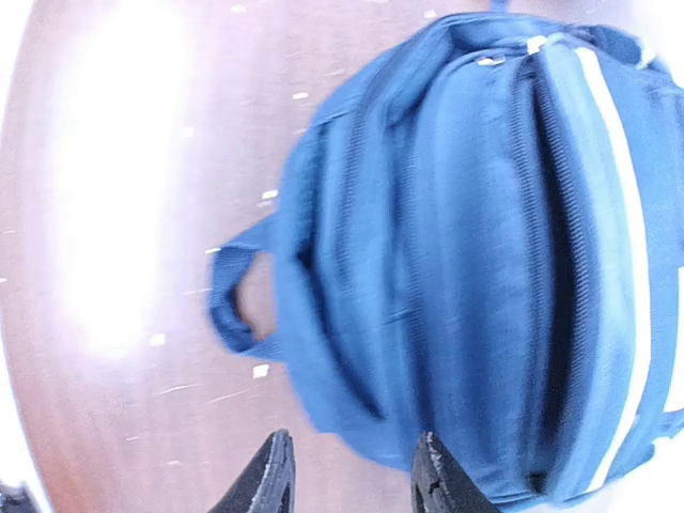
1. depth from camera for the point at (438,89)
approx. 0.141 m
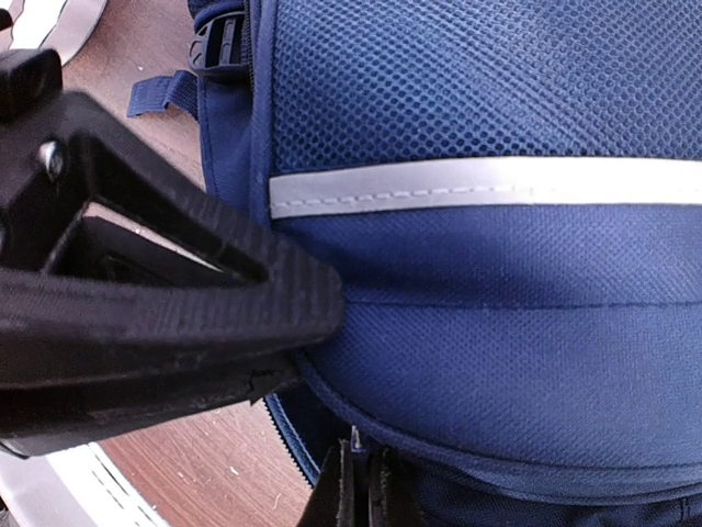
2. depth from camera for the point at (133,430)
approx. 0.063 m
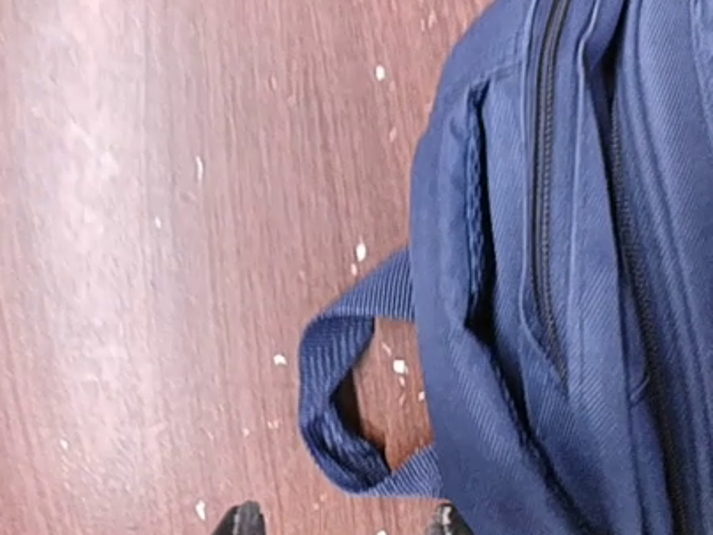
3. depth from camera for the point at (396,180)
approx. 0.198 m
